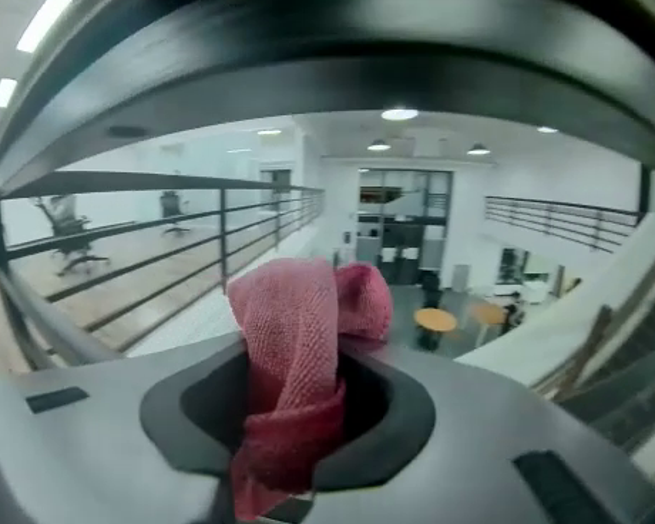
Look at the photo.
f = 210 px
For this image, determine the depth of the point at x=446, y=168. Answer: approximately 276.1 inches
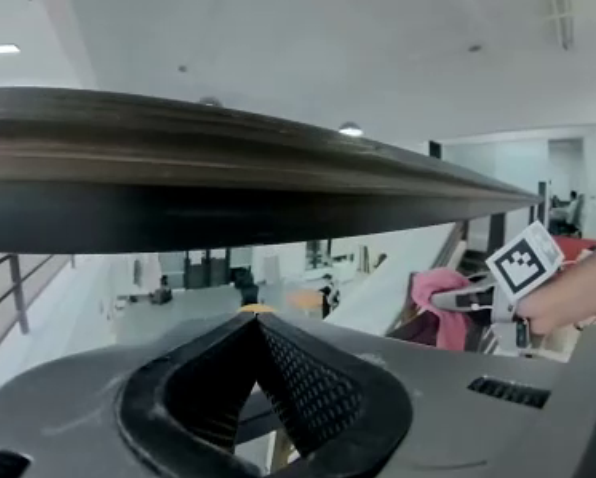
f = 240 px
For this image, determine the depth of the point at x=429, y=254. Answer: approximately 153.8 inches
